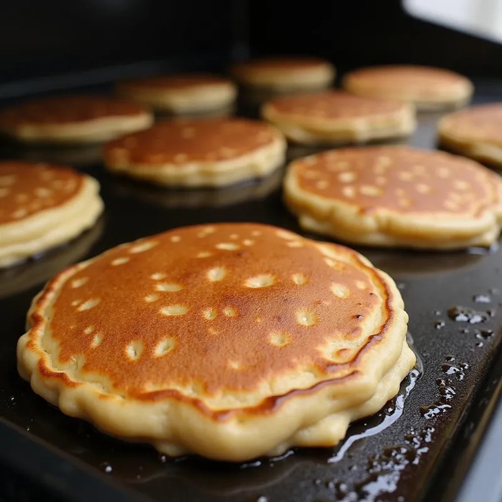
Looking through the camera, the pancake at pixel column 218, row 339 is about 25.7 centimetres away.
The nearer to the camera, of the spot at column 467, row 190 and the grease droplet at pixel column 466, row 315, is the grease droplet at pixel column 466, row 315.
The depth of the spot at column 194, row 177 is 40.0 centimetres.
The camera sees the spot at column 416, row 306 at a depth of 30.6 centimetres.
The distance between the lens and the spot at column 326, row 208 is 35.4 centimetres.
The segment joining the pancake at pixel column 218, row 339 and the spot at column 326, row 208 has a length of 11.1 centimetres.
